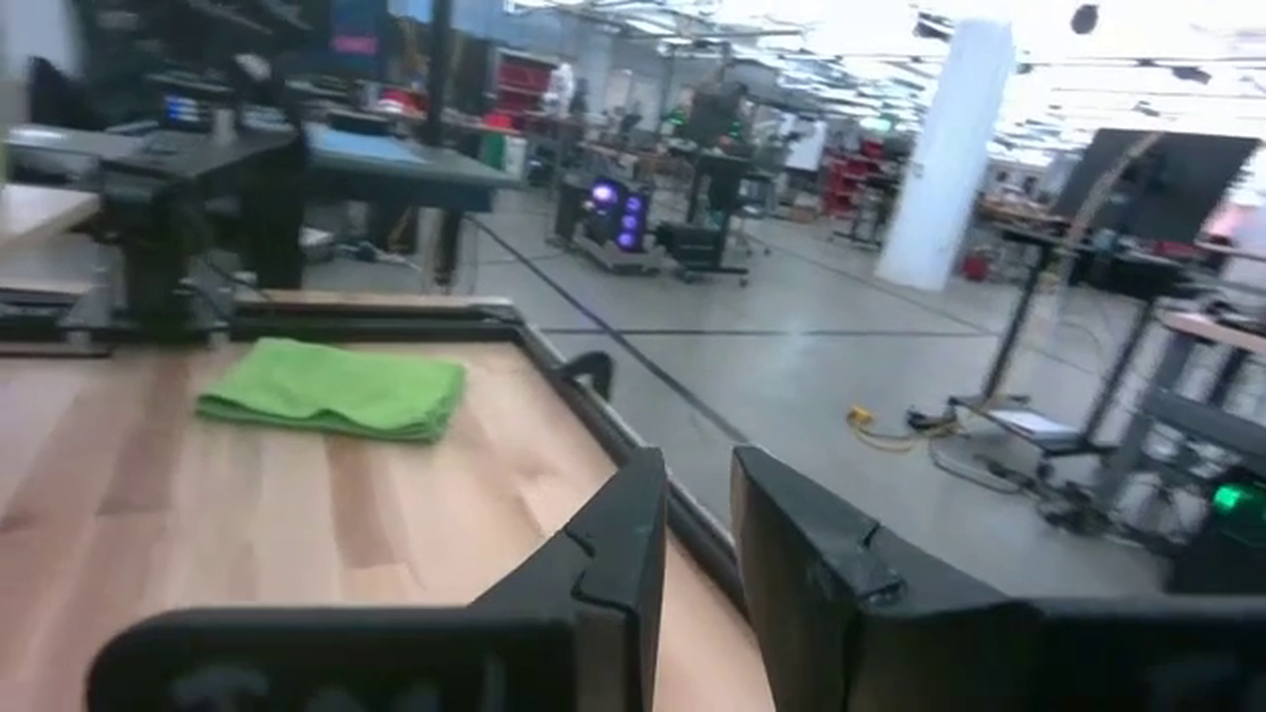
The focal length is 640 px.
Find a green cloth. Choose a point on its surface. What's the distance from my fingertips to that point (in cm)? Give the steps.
Where the fingertips would meet: at (697, 468), depth ≈ 10.9 cm
Green cloth: at (384, 396), depth ≈ 57.3 cm
Ahead = object depth − fingertip depth = 57.3 − 10.9 = 46.4 cm
Right of the fingertips ≈ -23.4 cm
Down from the fingertips ≈ 1.5 cm
Total distance = √(ahead² + right² + down²) = √(46.4² + (-23.4)² + 1.5²) = 52.0 cm
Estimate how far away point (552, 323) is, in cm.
357.0
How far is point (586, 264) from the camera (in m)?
4.951
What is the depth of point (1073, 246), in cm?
258.4
